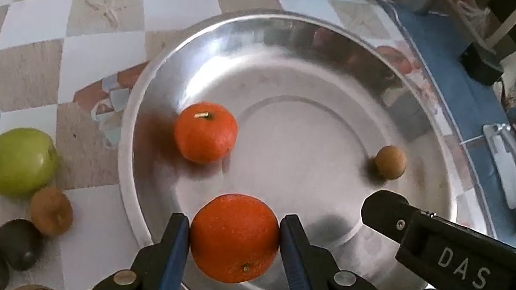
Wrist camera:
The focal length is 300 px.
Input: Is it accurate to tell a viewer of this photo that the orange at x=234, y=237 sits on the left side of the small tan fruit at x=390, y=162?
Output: Yes.
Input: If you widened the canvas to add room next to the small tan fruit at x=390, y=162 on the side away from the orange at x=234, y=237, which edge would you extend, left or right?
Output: Right.
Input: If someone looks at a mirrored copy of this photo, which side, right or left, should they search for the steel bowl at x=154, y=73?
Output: Right.
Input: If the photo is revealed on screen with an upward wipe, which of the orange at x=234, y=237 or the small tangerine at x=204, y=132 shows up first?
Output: The orange.
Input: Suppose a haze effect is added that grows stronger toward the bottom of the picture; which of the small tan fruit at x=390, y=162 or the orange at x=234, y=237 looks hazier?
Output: The orange.
